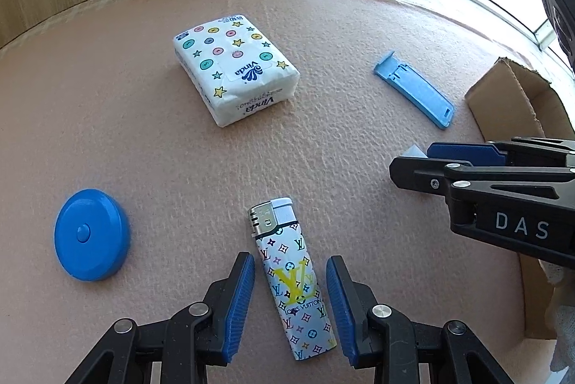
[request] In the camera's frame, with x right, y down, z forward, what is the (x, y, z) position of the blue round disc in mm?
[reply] [-101, 21, 102]
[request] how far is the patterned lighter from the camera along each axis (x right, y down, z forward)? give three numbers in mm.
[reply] [-1, 34, 118]
